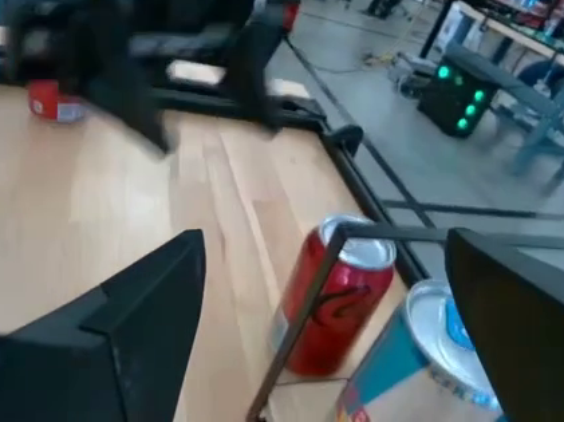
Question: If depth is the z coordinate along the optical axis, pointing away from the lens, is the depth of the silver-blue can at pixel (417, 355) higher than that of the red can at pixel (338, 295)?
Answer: no

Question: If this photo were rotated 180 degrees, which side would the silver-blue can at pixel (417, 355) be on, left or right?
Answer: left

